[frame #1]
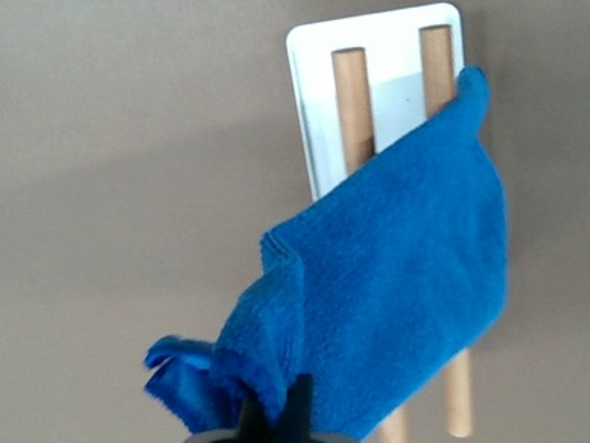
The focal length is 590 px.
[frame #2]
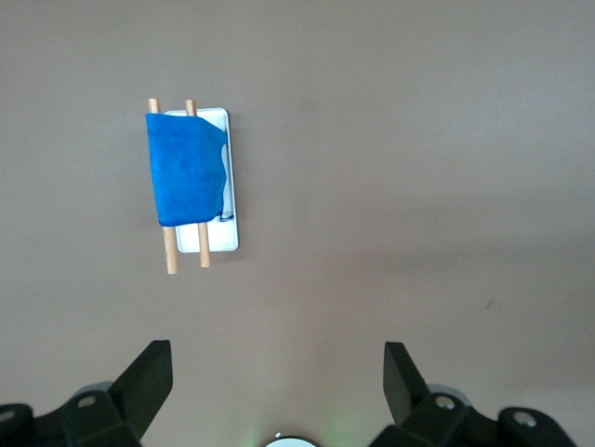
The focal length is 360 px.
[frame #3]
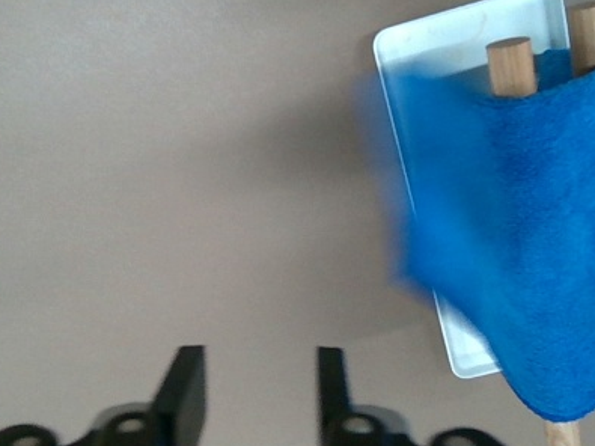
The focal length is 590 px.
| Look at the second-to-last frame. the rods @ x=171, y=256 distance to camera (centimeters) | 51.4 |
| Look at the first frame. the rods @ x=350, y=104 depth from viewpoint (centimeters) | 24.7 |
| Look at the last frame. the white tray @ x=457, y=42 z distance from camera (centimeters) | 32.5 |
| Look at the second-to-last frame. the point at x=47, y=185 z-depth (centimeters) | 62.7 |
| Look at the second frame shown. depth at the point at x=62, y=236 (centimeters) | 64.1 |
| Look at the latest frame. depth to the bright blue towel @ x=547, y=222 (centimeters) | 22.7 |
